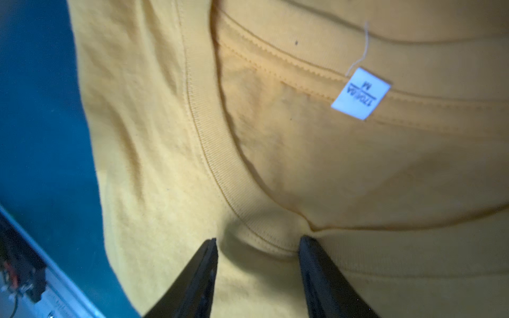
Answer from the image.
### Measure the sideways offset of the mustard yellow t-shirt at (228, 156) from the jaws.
My estimate is 14 mm left.

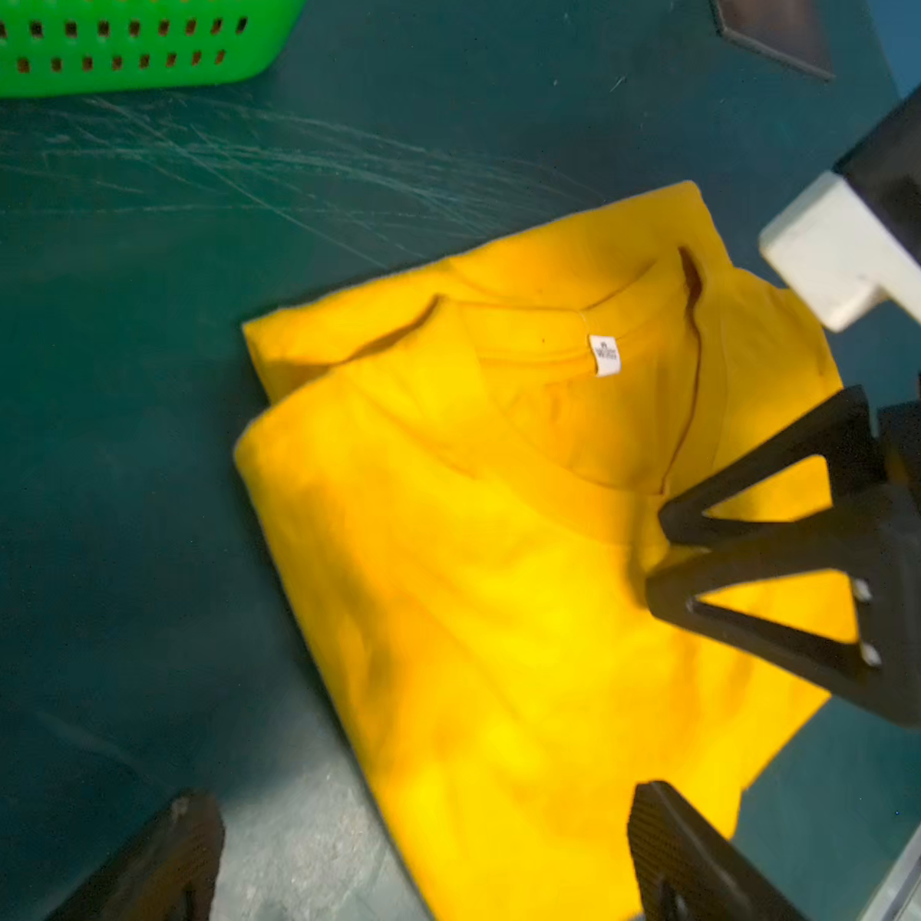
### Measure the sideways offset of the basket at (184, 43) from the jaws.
My estimate is 68 mm left.

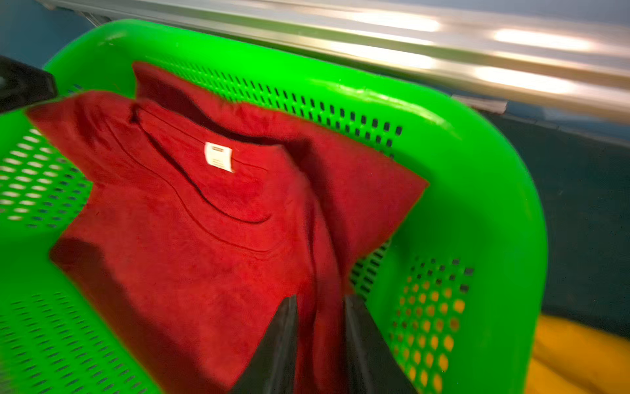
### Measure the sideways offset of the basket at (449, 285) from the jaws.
My estimate is 69 mm right.

